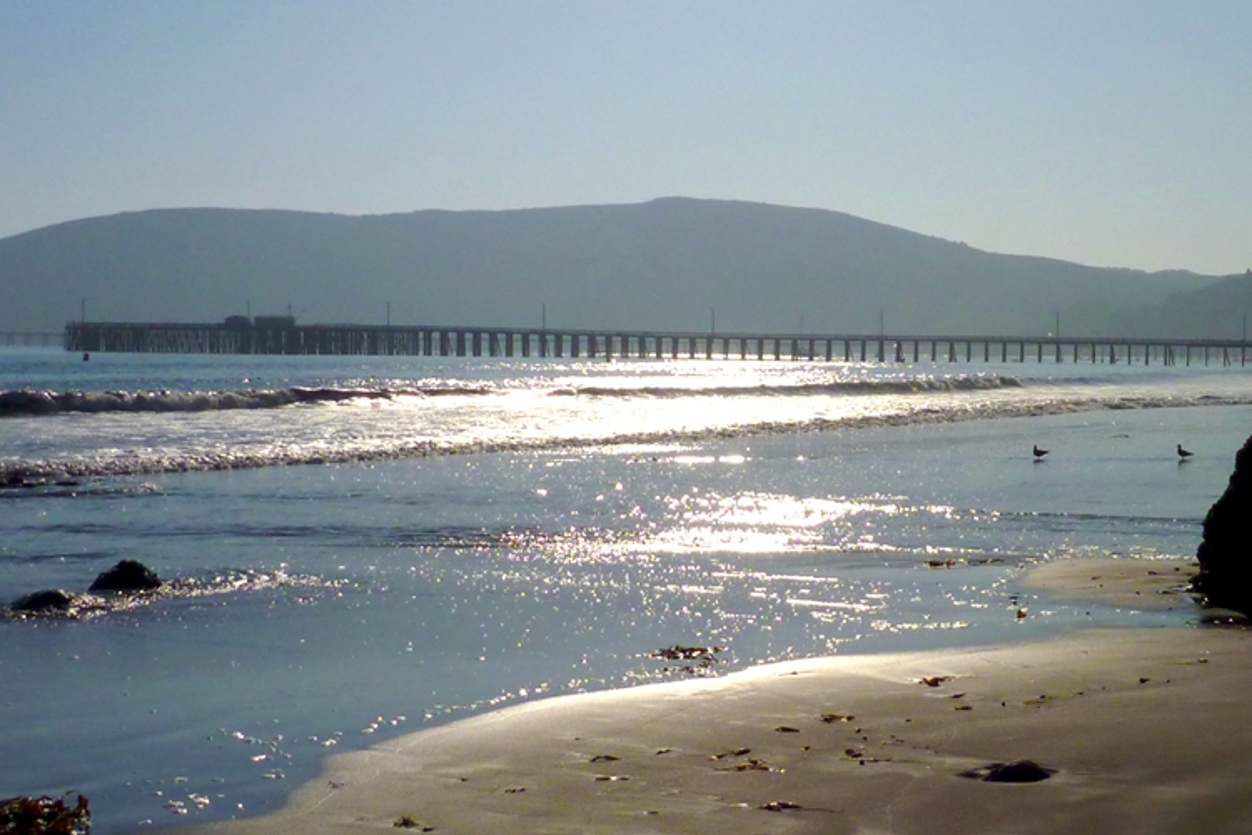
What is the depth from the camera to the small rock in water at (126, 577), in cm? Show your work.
Edges: (88, 586), (165, 582)
True span across the view ≈ 37.5 cm
Span in the image = √((165 − 88)² + (586 − 582)²) = 77 px
Focal length ≈ 1730 px
Distance = focal length × true span ÷ span in the image = 1730 × 37.5 ÷ 77 = 842.5 cm
